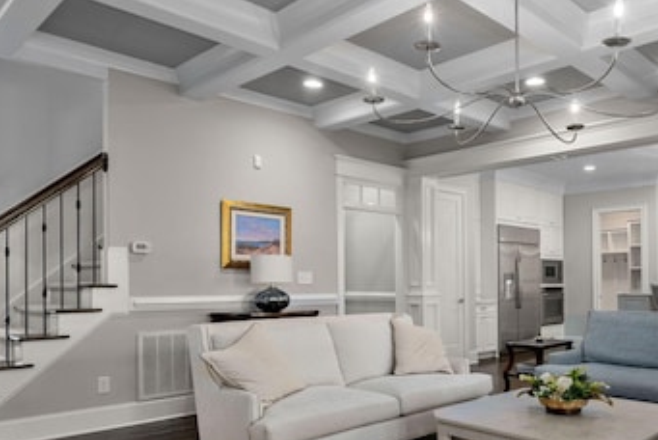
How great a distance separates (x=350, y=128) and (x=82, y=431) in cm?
373

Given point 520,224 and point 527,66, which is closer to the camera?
point 527,66

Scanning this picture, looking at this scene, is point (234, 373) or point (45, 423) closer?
point (234, 373)

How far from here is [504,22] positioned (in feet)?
11.5

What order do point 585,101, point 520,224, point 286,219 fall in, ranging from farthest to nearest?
point 520,224
point 286,219
point 585,101

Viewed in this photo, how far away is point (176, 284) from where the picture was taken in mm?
5211

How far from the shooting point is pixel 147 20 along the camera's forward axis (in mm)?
4399

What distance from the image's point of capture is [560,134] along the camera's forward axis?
5105 mm

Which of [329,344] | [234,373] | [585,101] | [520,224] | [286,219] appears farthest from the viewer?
[520,224]

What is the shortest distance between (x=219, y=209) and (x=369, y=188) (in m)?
1.83

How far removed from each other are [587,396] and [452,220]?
15.8 feet

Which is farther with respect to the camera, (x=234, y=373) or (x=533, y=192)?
(x=533, y=192)

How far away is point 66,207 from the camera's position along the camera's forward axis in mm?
5664

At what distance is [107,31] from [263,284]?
7.79 feet

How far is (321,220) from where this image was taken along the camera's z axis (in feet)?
20.2

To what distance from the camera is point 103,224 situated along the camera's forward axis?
5.16 m

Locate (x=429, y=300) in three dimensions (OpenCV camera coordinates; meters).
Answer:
(1.20, 0.95, 6.70)

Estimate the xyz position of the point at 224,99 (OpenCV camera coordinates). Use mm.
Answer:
(-878, -1055, 5648)

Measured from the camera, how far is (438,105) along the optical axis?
5.14 metres

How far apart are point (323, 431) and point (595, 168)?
640cm

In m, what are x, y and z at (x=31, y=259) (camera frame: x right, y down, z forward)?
(-2.64, 0.41, 5.90)

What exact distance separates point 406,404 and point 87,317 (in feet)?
8.84

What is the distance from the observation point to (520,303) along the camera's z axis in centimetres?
801
